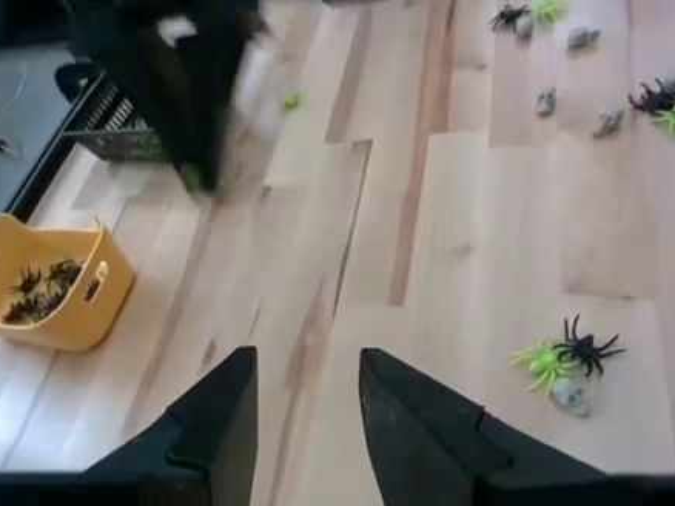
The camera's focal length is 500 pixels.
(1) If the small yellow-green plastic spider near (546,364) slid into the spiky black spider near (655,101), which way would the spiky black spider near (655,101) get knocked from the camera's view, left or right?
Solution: right
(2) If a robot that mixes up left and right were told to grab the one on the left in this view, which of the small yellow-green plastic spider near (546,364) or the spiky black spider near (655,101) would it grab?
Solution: the spiky black spider
